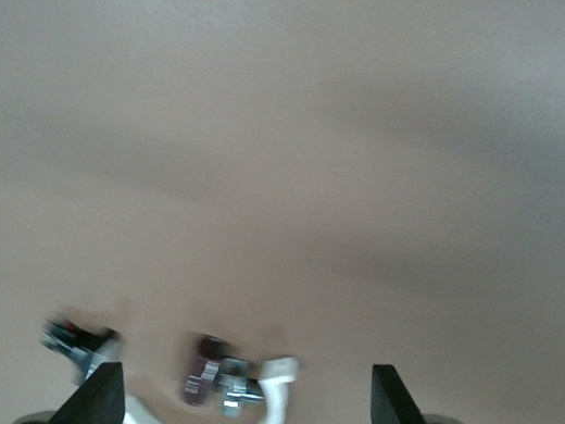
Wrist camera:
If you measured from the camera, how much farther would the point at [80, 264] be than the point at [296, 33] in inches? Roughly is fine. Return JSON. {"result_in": 3}
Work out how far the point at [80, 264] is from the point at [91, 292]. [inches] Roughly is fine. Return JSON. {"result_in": 1}
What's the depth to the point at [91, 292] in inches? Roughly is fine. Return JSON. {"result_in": 15}
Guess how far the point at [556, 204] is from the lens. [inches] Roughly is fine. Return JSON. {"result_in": 12}
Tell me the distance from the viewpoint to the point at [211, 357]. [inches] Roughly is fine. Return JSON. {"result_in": 14}
